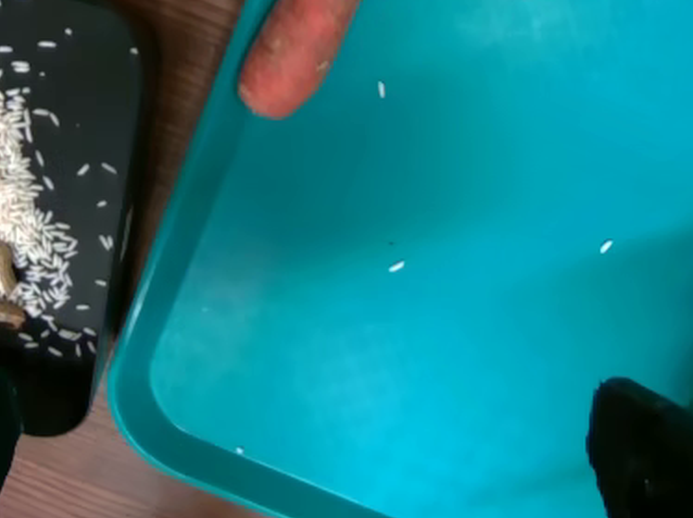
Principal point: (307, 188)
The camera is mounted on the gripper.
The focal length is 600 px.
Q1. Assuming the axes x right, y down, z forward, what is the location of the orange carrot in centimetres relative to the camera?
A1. (-0.3, -4.8, 20.4)

